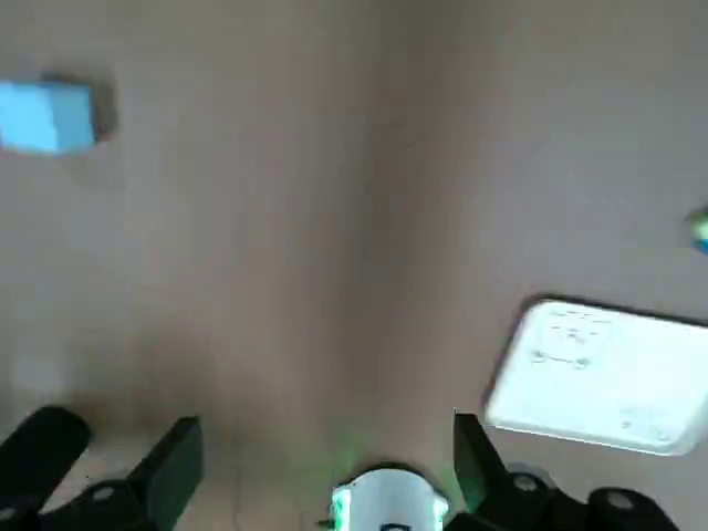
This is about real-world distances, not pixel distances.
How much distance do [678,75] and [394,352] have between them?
43.0cm

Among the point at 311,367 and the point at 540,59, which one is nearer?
the point at 540,59

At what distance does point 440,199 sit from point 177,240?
1.046 feet

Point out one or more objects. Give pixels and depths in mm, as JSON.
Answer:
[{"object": "blue foam block", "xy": [48, 116], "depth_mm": 405}, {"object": "white tray", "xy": [603, 382], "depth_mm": 574}]

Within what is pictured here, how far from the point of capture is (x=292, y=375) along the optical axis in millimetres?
604

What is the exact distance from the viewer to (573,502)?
0.323ft

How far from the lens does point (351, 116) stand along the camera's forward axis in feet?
1.466

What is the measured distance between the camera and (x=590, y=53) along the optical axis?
1.339 feet

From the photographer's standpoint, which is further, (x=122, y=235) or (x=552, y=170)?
(x=122, y=235)

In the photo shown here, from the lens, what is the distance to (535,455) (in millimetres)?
642

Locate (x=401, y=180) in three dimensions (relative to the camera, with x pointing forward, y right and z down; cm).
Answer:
(47.4, 5.0, -9.6)

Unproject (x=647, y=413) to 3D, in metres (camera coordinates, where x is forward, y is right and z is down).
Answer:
(0.593, 0.408, 0.204)

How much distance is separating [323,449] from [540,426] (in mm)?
326

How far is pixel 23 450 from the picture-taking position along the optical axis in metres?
0.557

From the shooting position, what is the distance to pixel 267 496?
0.724m

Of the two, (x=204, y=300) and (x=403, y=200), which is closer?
(x=403, y=200)

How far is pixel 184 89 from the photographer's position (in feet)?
1.460

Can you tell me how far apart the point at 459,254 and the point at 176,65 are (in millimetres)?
369
